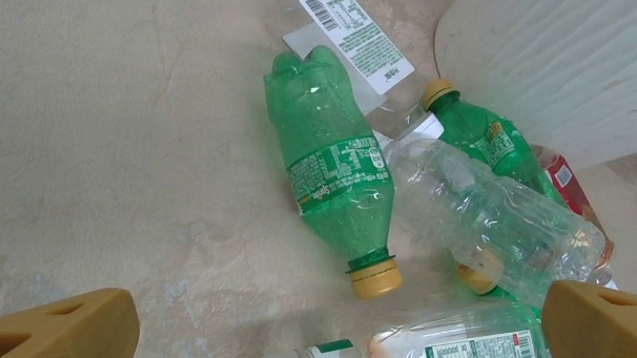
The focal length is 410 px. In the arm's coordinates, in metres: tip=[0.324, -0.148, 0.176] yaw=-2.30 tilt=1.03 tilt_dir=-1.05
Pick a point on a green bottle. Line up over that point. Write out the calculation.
Green bottle: pixel (337, 169)
Going straight down, the gripper lands at: (197, 342)
Error right in the picture ≈ 0.052 m
Error up in the picture ≈ 0.088 m
Picture right, in the arm's axes = (cos(yaw), sin(yaw)) = (cos(-2.30), sin(-2.30)) = (-0.666, -0.746)
Picture up, in the arm's axes = (-sin(yaw), cos(yaw)) = (0.746, -0.666)
Move = error right × picture right + error up × picture up = 0.052 × (-0.666, -0.746) + 0.088 × (0.746, -0.666) = (0.031, -0.097) m
Target = tip + move = (0.324, -0.148) + (0.031, -0.097) = (0.355, -0.245) m
Length of the move = √(0.031² + (-0.097)²) = 0.102 m
Lined up to begin with (within 0.02 m)? 0.102 ≥ 0.02, so no
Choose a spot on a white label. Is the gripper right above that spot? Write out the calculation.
White label: pixel (332, 8)
Going straight down, the gripper lands at: (197, 342)
Error right in the picture ≈ 0.054 m
Error up in the picture ≈ 0.229 m
Picture right, in the arm's axes = (cos(yaw), sin(yaw)) = (cos(-2.30), sin(-2.30)) = (-0.666, -0.746)
Picture up, in the arm's axes = (-sin(yaw), cos(yaw)) = (0.746, -0.666)
Move = error right × picture right + error up × picture up = 0.054 × (-0.666, -0.746) + 0.229 × (0.746, -0.666) = (0.135, -0.193) m
Target = tip + move = (0.324, -0.148) + (0.135, -0.193) = (0.459, -0.341) m
Length of the move = √(0.135² + (-0.193)²) = 0.236 m
Lined up (within 0.02 m)? 0.236 ≥ 0.02, so no
